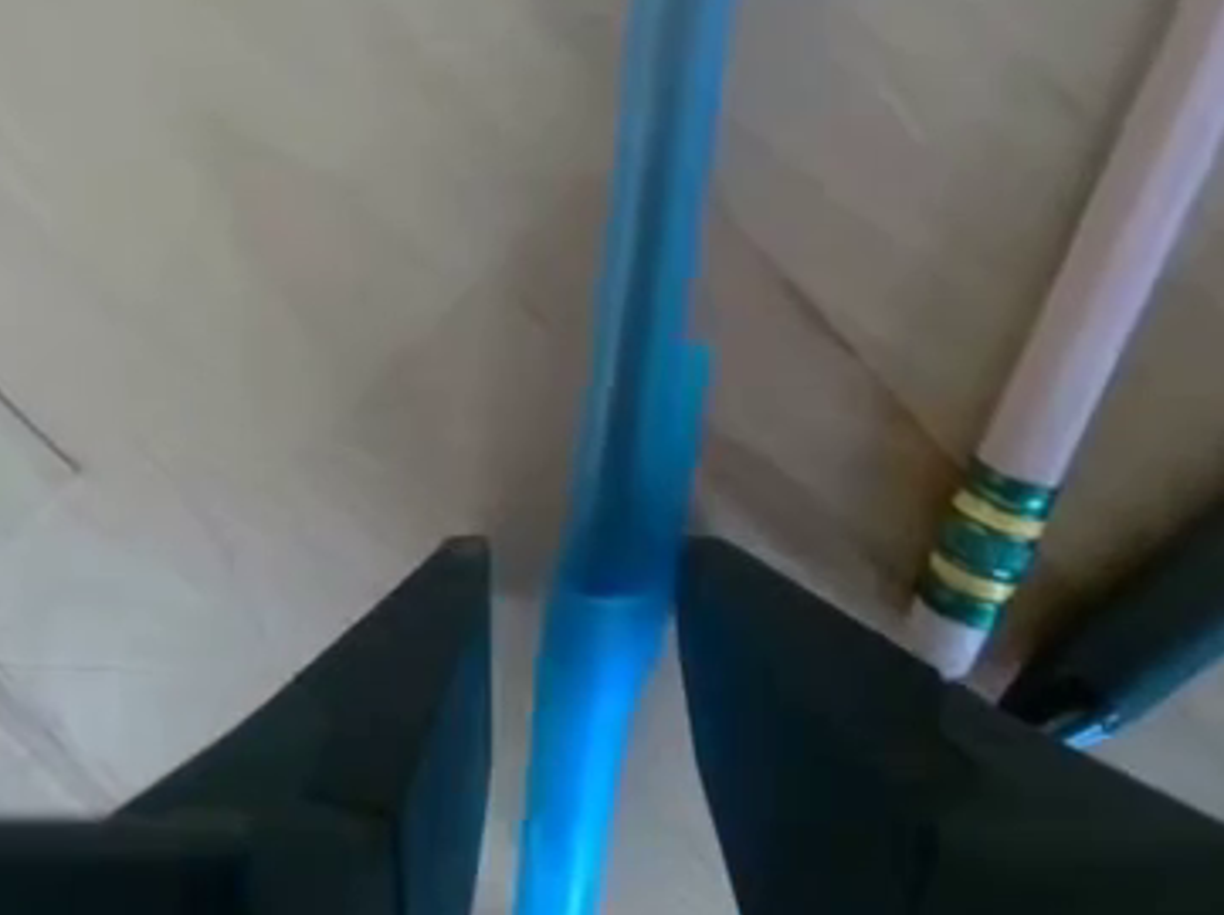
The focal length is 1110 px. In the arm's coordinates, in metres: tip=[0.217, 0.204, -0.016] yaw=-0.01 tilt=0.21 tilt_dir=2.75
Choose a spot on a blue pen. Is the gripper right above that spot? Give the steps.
Blue pen: pixel (625, 404)
Going straight down, the gripper lands at: (609, 582)
Offset right in the image ≈ 0.001 m
Offset up in the image ≈ 0.020 m
Image right, in the arm's axes = (cos(yaw), sin(yaw)) = (cos(-0.01), sin(-0.01)) = (1.000, -0.010)
Image up, in the arm's axes = (-sin(yaw), cos(yaw)) = (0.010, 1.000)
Move = offset right · image right + offset up · image up = 0.001 · (1.000, -0.010) + 0.020 · (0.010, 1.000) = (0.001, 0.020) m
New position = tip + move = (0.217, 0.204) + (0.001, 0.020) = (0.218, 0.224) m
Length of the move = √(0.001² + 0.020²) = 0.02002 m
Lined up (within 0.02 m)? 0.02002 ≥ 0.02, so no
